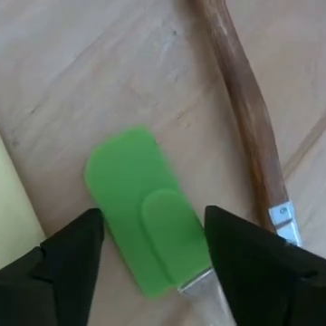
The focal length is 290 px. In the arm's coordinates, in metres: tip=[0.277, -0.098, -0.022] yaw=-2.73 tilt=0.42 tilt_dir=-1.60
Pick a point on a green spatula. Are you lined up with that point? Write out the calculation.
Green spatula: at (142, 218)
Spot straight below the gripper: (148, 217)
Error right in the picture ~ -0.005 m
Error up in the picture ~ 0.001 m
Picture right, in the arm's axes = (cos(yaw), sin(yaw)) = (cos(-2.73), sin(-2.73)) = (-0.916, -0.400)
Picture up, in the arm's axes = (-sin(yaw), cos(yaw)) = (0.400, -0.916)
Move = error right * picture right + error up * picture up = -0.005 * (-0.916, -0.400) + 0.001 * (0.400, -0.916) = (0.005, 0.001) m
Goal = tip + move = (0.277, -0.098) + (0.005, 0.001) = (0.282, -0.097) m
Length of the move = sqrt(0.005**2 + 0.001**2) = 0.005 m
Lined up (within 0.02 m)? 0.005 < 0.02, so yes
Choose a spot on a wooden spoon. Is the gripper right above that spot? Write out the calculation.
Wooden spoon: at (243, 118)
Spot straight below the gripper: (148, 217)
Error right in the picture ~ 0.031 m
Error up in the picture ~ 0.037 m
Picture right, in the arm's axes = (cos(yaw), sin(yaw)) = (cos(-2.73), sin(-2.73)) = (-0.916, -0.400)
Picture up, in the arm's axes = (-sin(yaw), cos(yaw)) = (0.400, -0.916)
Move = error right * picture right + error up * picture up = 0.031 * (-0.916, -0.400) + 0.037 * (0.400, -0.916) = (-0.014, -0.046) m
Goal = tip + move = (0.277, -0.098) + (-0.014, -0.046) = (0.263, -0.144) m
Length of the move = sqrt((-0.014)**2 + (-0.046)**2) = 0.048 m
Lined up (within 0.02 m)? 0.048 >= 0.02, so no
